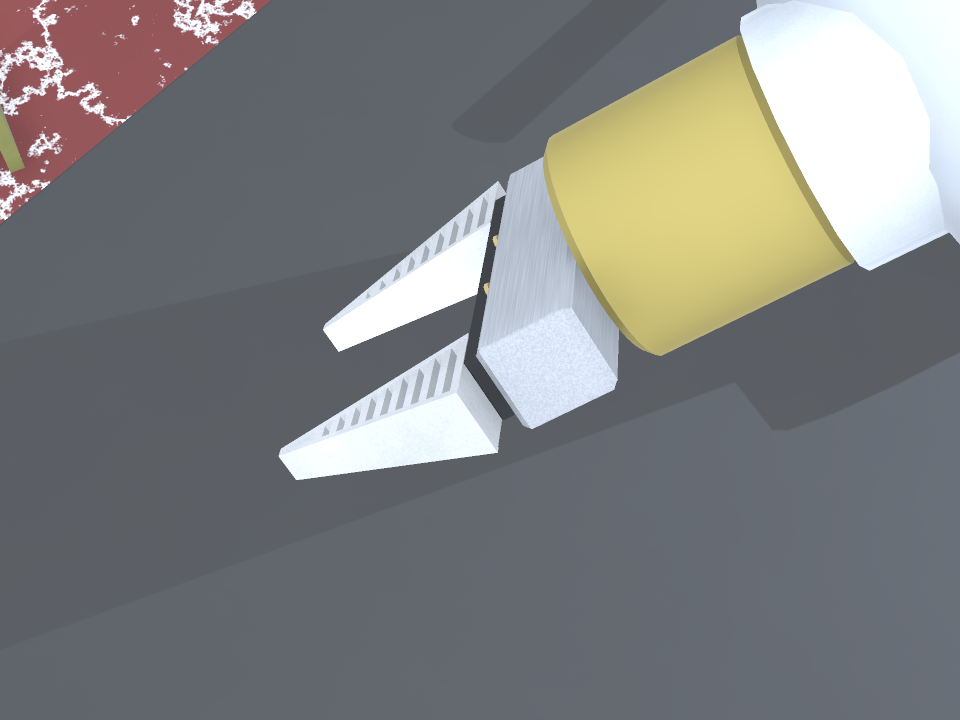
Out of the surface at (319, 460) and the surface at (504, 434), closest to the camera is the surface at (319, 460).
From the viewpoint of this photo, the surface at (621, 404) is 90.6 centimetres away.
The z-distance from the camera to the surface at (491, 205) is 59.3 centimetres.
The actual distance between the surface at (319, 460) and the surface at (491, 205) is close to 11.8 centimetres.
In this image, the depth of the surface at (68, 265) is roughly 93.9 centimetres.
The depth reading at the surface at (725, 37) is 100.0 centimetres.
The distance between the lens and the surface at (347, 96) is 98.3 centimetres.
